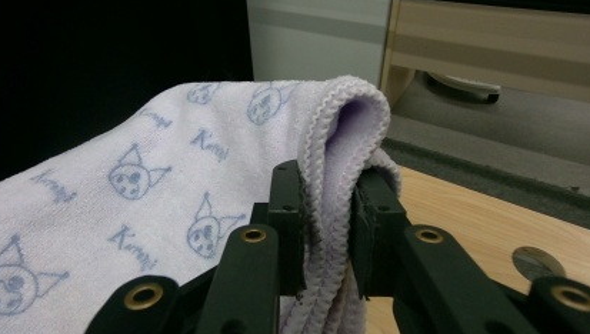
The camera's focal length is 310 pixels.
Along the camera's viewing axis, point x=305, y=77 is 5.0 ft out.
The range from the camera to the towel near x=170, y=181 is 0.5 ft.
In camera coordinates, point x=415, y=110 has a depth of 5.3 ft.
